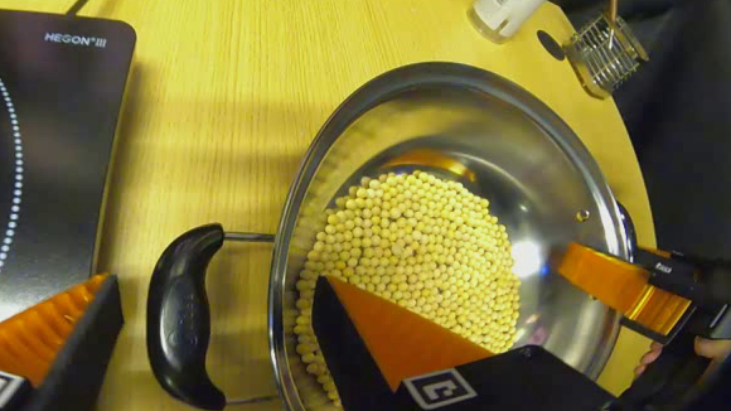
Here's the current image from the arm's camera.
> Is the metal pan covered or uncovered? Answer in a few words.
Uncovered, with no lid on
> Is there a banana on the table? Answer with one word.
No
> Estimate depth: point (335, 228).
roughly 217 mm
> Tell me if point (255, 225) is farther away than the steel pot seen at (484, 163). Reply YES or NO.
NO
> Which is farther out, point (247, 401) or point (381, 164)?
point (381, 164)
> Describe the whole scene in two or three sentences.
A shiny metal pan with black handles sits on a light wooden table, holding a heap of small, round, pale yellow beans. A black cooktop is at the left, and a white container and a wire holder are near the top right. Black and orange gripper fingers reach into view, and part of a person's hand shows at the right edge.
